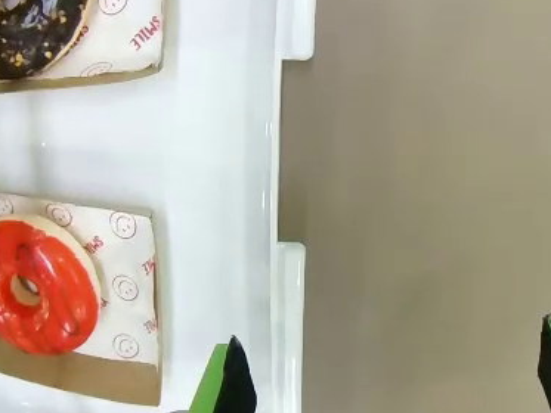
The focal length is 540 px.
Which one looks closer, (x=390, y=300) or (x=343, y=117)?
(x=343, y=117)

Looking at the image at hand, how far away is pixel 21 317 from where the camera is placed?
29.9 centimetres

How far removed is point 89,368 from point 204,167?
16.0 centimetres

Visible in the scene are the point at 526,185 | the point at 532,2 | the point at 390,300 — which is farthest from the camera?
the point at 390,300

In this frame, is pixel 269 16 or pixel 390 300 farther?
pixel 390 300

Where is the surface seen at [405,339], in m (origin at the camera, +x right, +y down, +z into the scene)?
(0.083, 0.087, 0.333)

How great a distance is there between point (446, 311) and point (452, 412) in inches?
3.50

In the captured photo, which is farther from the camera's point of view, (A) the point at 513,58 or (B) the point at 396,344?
(B) the point at 396,344

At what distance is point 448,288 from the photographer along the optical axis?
319 millimetres

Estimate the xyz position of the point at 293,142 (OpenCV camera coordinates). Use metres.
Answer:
(0.009, -0.035, 0.293)

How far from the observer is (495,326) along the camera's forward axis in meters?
0.33

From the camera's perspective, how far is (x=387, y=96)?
281 mm

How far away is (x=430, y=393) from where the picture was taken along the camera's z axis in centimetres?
34.8

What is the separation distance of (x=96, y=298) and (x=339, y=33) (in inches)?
8.06

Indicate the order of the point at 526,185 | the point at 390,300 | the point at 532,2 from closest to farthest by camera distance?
the point at 532,2, the point at 526,185, the point at 390,300

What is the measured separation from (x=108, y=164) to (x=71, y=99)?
0.04 meters

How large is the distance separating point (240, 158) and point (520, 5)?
0.584ft

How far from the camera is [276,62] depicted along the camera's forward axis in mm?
256

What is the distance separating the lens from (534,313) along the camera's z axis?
0.32 m

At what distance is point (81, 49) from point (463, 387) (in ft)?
1.07

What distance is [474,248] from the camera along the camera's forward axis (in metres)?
0.31

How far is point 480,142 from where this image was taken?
287 mm

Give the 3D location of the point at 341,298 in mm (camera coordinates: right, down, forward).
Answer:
(40, 57, 324)
